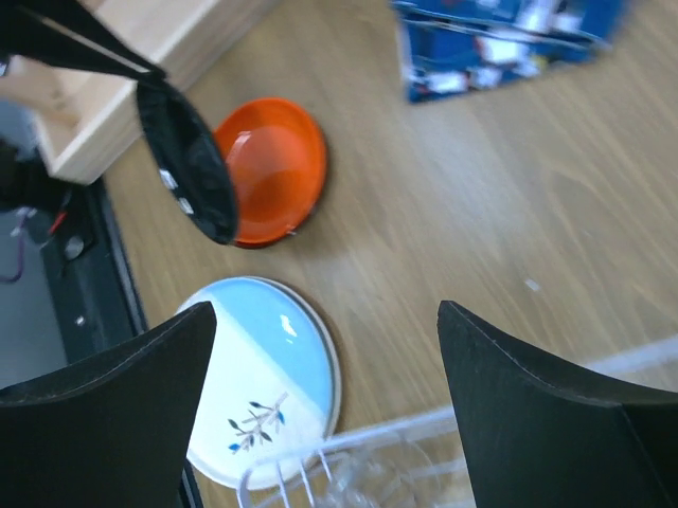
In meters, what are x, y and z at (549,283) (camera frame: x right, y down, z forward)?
(0.167, 0.022, 0.334)

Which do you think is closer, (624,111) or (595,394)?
(595,394)

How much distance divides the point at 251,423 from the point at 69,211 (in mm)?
407

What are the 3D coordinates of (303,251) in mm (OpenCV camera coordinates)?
(-39, -5, 427)

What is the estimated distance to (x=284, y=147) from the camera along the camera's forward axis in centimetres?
43.7

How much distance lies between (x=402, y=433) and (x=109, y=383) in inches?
13.12

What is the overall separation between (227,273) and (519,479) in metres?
0.416

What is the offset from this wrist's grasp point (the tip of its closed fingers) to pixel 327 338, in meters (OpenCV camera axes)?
(-0.007, 0.058, 0.245)

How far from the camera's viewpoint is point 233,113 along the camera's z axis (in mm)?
446

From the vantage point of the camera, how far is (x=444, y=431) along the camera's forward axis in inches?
14.04

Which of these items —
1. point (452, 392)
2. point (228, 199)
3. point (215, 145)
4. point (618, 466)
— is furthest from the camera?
point (228, 199)

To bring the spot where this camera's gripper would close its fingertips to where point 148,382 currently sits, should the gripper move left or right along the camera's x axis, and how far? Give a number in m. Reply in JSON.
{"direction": "left", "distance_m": 0.040}

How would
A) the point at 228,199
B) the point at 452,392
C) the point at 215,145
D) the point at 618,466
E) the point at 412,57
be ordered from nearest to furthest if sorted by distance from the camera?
the point at 618,466 → the point at 452,392 → the point at 215,145 → the point at 228,199 → the point at 412,57

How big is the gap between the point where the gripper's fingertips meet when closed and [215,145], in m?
0.217

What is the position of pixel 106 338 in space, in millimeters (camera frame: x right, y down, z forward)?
(-306, 106, 535)

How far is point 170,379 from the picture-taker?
0.111 meters

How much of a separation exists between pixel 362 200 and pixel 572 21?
0.220 m

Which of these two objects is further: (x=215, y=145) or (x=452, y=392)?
(x=215, y=145)

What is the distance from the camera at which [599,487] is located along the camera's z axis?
61mm

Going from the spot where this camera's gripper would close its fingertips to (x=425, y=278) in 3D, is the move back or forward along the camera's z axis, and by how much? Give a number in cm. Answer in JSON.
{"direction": "forward", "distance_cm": 22.5}

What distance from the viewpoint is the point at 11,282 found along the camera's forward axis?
0.629m

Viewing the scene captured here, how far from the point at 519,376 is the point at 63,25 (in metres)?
0.289

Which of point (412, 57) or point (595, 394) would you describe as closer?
point (595, 394)

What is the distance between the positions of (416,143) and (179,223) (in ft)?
0.970

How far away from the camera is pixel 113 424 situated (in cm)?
8.4

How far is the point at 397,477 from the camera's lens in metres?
0.370

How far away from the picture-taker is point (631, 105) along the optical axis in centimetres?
32.0
